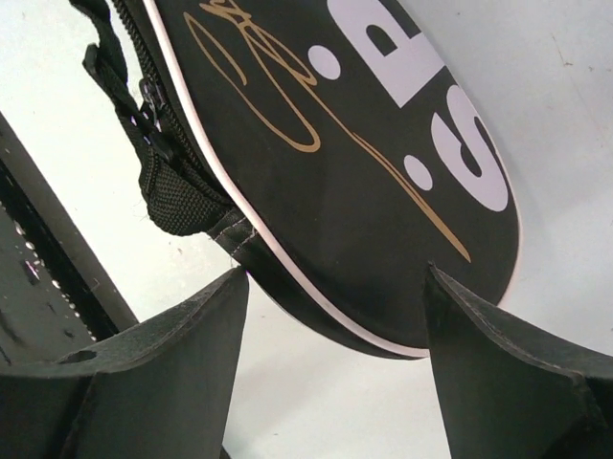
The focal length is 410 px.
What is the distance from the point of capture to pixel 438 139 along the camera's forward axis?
0.756 ft

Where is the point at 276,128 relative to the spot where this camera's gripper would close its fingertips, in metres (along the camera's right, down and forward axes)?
(-0.021, -0.054, 0.004)

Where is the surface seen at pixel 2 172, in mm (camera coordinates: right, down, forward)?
(-218, -41, 312)

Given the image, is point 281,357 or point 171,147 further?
point 281,357

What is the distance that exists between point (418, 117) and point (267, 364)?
0.729 ft

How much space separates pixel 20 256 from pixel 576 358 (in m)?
0.35

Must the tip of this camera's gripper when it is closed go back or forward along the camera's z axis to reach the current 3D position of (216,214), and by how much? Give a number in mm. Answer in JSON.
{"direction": "back", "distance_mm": 18}

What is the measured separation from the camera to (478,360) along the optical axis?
8.9 centimetres

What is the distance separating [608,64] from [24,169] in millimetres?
457

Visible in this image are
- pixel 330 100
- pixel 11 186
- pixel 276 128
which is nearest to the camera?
pixel 276 128

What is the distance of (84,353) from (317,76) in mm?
148

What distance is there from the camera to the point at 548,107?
0.32m

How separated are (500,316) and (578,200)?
0.30m

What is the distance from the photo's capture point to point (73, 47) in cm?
30.2

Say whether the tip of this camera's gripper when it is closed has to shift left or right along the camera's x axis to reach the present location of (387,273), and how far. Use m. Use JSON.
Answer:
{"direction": "right", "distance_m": 0.022}

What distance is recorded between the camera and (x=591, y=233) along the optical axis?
12.94 inches

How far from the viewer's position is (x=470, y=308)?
101mm

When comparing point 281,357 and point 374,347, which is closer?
point 374,347

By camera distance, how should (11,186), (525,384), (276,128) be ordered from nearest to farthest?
1. (525,384)
2. (276,128)
3. (11,186)

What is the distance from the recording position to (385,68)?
227mm

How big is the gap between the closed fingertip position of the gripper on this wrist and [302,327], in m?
0.19

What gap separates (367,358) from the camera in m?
0.34

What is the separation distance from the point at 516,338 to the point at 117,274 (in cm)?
30.2

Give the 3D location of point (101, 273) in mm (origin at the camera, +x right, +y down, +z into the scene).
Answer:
(-154, 33, 323)

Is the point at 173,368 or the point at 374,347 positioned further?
the point at 374,347

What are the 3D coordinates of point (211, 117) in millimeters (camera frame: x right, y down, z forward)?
(-29, -35, 130)

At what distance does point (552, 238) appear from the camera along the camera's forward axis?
32.8cm
